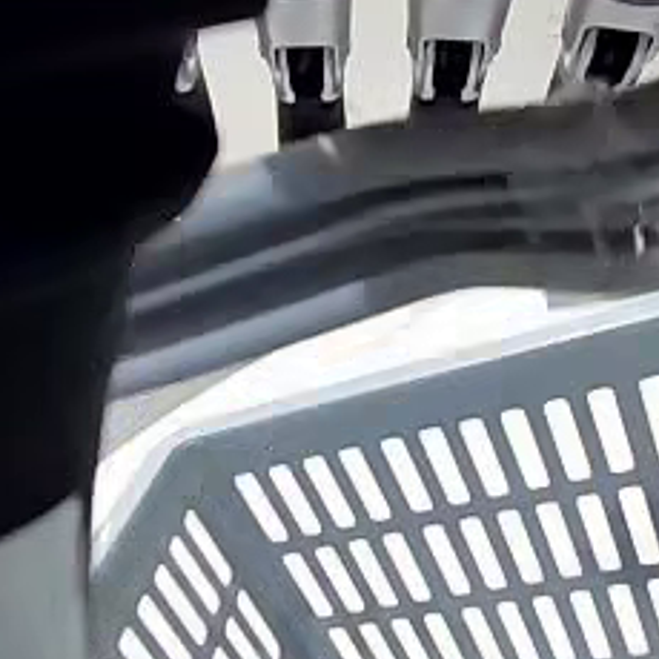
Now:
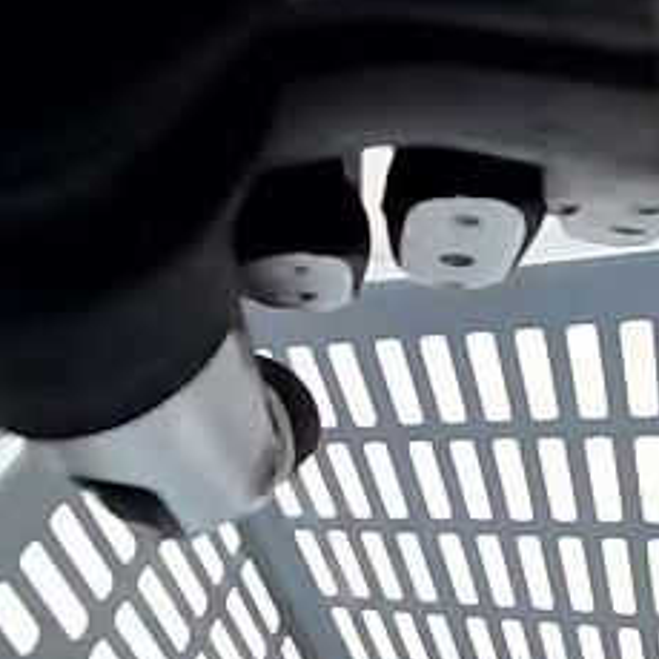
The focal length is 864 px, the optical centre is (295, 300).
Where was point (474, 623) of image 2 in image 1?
out of view
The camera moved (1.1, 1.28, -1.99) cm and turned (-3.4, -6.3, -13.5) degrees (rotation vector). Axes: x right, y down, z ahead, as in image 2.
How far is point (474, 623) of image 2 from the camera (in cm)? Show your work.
Match in image 1: out of view, so can't triangulate
Depth ≈ 33.8 cm
